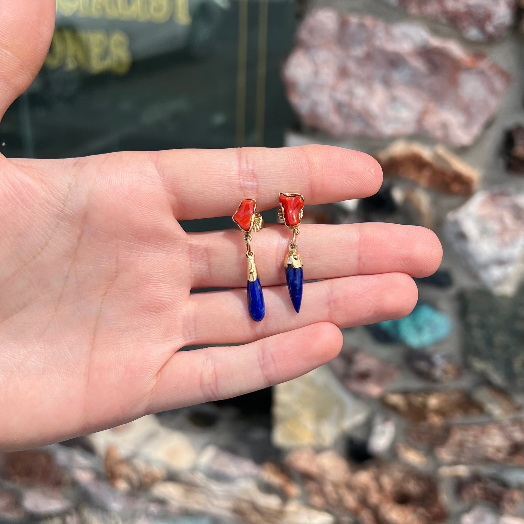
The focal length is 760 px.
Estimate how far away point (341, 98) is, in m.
0.261
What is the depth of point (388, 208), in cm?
26.8
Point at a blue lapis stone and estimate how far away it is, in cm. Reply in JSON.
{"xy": [295, 285], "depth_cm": 22.1}
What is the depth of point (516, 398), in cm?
27.3
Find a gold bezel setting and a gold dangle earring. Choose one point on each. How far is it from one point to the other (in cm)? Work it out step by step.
Gold bezel setting: at (282, 209), depth ≈ 22.0 cm
Gold dangle earring: at (253, 281), depth ≈ 22.2 cm
Gap across the image ≈ 2.3 cm
Depth gap = 22.2 − 22.0 = 0.2 cm
Distance = √(gap across the image² + depth gap²) = √(2.3² + 0.2²) = 2.3 cm
